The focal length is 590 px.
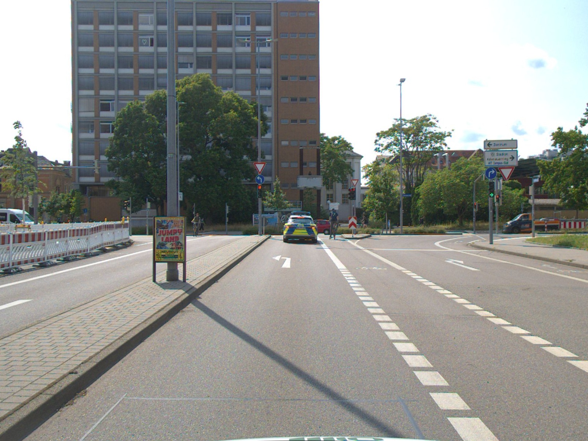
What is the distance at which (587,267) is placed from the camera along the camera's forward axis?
1857 cm

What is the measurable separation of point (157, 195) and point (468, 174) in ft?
124

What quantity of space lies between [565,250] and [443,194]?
1753 inches

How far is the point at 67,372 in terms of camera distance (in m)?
5.38

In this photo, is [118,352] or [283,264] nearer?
[118,352]

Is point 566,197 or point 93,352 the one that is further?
point 566,197

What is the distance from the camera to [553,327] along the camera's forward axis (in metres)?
8.55

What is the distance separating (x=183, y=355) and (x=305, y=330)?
201 centimetres

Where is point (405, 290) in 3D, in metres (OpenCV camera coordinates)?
(2.39, 1.41, 12.62)

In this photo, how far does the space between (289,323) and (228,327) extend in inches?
36.4

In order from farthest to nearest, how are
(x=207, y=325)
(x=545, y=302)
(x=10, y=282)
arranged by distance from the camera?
(x=10, y=282), (x=545, y=302), (x=207, y=325)

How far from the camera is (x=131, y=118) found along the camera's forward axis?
75717mm

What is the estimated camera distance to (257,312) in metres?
9.43

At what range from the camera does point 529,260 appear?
2162 cm

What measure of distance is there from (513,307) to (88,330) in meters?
7.10

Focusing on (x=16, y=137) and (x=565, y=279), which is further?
(x=16, y=137)

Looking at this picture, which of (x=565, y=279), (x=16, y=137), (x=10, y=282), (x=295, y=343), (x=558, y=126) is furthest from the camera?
(x=558, y=126)

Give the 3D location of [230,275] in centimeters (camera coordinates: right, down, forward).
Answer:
(-158, 130, 1477)

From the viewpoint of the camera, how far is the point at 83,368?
5.50 metres

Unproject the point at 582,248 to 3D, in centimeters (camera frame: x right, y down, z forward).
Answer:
(1212, 113, 2470)

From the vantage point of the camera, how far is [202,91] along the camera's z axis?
7812 centimetres

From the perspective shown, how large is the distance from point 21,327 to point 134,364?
9.39 ft

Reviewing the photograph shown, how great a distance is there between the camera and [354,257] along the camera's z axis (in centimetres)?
2183
